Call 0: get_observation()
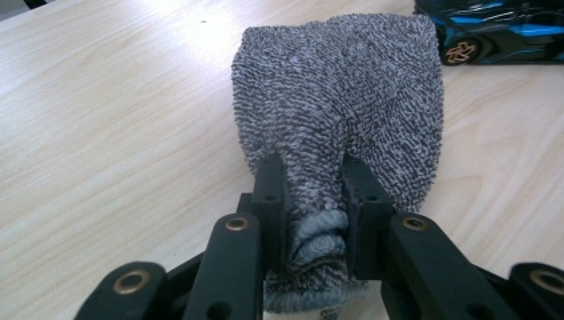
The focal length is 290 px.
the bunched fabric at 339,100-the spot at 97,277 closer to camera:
the bunched fabric at 339,100
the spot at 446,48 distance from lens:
18.9 cm
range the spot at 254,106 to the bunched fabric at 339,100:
3.5 cm
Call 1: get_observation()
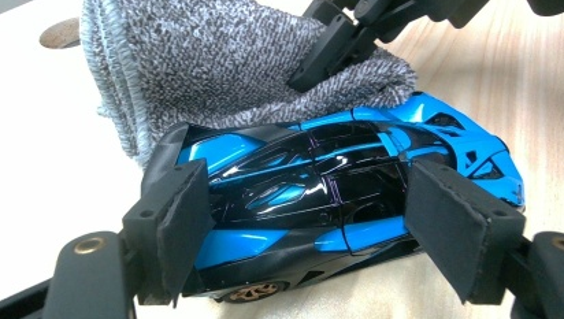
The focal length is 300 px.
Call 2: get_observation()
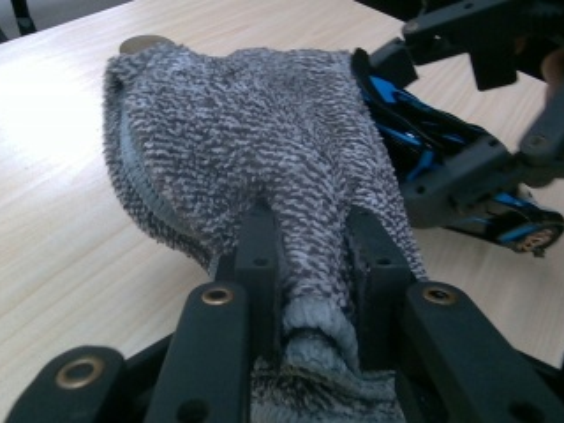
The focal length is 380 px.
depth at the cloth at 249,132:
10.1 cm
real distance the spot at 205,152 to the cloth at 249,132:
1.3 cm
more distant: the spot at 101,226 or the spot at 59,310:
the spot at 101,226
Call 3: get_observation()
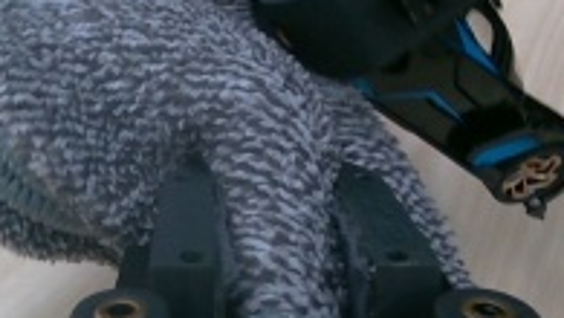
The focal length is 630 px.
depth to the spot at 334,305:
7.9 cm
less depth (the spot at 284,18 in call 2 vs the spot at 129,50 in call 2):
the spot at 129,50 in call 2
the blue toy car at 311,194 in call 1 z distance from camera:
10.6 cm
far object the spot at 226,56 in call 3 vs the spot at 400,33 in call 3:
the spot at 400,33 in call 3
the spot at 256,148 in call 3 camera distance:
8.7 cm
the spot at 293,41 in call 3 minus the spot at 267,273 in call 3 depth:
3.4 cm
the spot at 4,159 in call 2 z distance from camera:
23.8 cm
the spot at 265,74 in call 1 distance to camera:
13.6 cm
